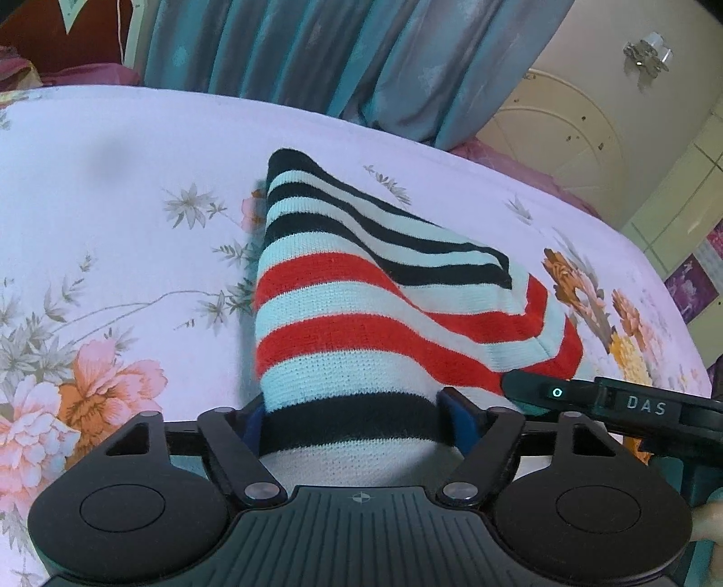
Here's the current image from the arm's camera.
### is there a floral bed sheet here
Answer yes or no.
yes

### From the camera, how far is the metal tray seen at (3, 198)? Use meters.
metal tray not found

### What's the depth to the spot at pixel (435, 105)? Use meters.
about 1.178 metres

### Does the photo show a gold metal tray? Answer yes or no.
no

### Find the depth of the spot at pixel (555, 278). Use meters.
about 0.391 metres

